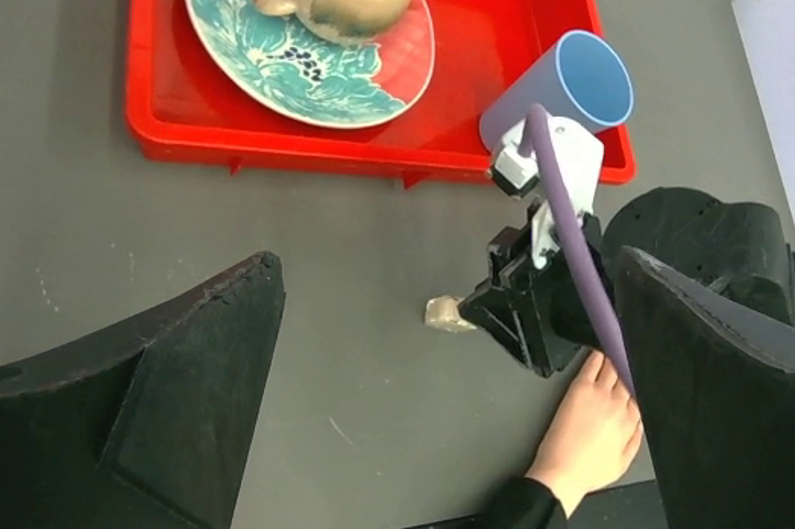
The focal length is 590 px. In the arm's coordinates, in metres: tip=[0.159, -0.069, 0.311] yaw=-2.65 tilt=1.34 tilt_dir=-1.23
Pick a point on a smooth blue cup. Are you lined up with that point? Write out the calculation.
Smooth blue cup: pixel (578, 79)
Where the gripper would land, going straight down: (203, 377)
Gap right in the picture ≈ 0.269 m
Gap up in the picture ≈ 0.271 m
Picture right, in the arm's axes = (cos(yaw), sin(yaw)) = (cos(-2.65), sin(-2.65)) = (-0.882, -0.472)
Picture up, in the arm's axes = (-sin(yaw), cos(yaw)) = (0.472, -0.882)
Move = gap right × picture right + gap up × picture up = 0.269 × (-0.882, -0.472) + 0.271 × (0.472, -0.882) = (-0.109, -0.366) m
New position = tip + move = (0.159, -0.069) + (-0.109, -0.366) = (0.050, -0.435) m
Distance to move = √((-0.109)² + (-0.366)²) = 0.382 m
Lined up (within 0.02 m)? 0.382 ≥ 0.02, so no
